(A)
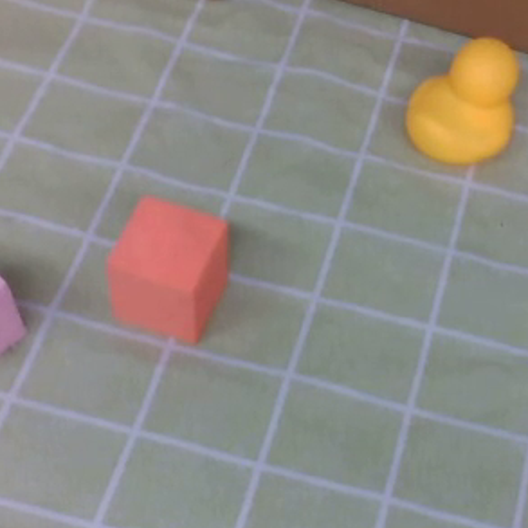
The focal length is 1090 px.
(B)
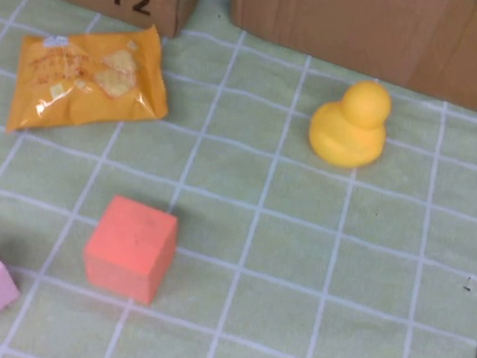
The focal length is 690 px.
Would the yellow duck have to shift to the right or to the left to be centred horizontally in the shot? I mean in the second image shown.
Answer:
Left.
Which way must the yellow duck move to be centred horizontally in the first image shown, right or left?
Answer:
Left.
